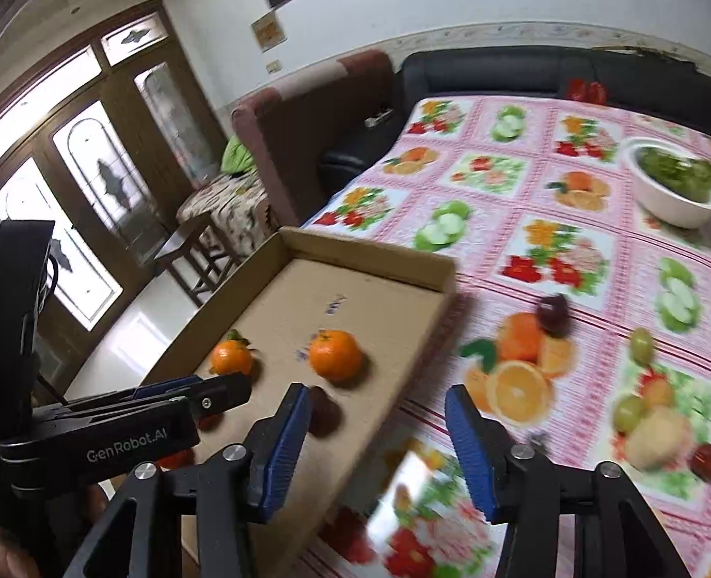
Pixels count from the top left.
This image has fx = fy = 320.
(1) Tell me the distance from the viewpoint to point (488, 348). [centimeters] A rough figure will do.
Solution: 21 cm
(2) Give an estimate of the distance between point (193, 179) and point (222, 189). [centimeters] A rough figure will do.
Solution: 98 cm
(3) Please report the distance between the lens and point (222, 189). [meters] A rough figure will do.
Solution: 2.12 m
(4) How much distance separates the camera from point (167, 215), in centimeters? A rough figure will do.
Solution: 263 cm
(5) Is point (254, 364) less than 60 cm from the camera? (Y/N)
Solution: Y
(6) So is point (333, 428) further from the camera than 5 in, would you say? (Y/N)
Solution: Y
